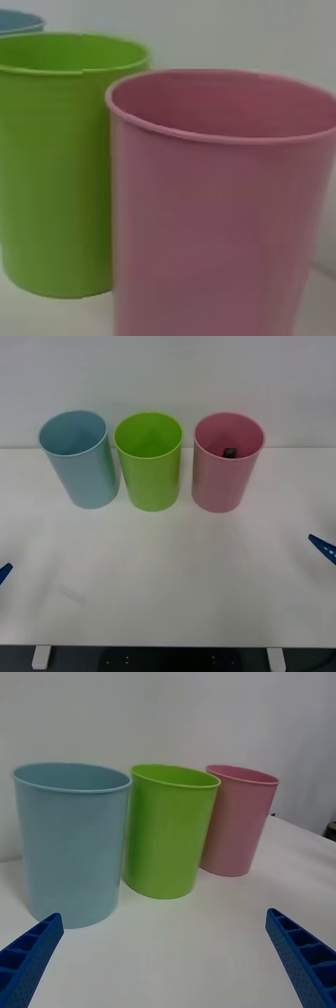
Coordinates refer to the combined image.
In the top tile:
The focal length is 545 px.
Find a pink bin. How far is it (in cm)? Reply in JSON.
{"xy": [226, 245], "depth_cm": 34.1}
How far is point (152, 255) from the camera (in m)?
0.365
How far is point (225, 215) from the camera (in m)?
0.327
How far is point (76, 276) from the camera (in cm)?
52.4
